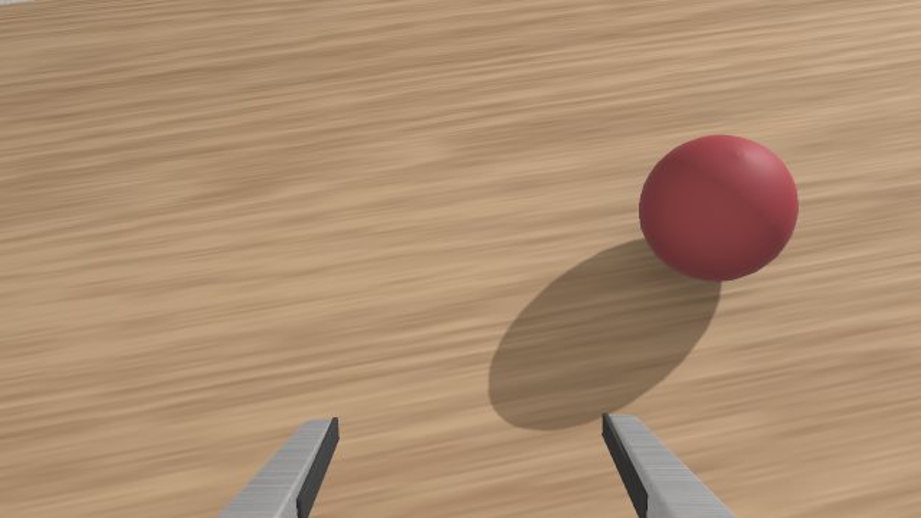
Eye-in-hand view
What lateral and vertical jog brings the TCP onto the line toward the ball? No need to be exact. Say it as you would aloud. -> six centimetres to the right, four centimetres up
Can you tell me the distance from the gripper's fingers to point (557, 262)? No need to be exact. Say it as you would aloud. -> seven centimetres
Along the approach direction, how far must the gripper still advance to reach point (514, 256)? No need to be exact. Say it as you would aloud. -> six centimetres
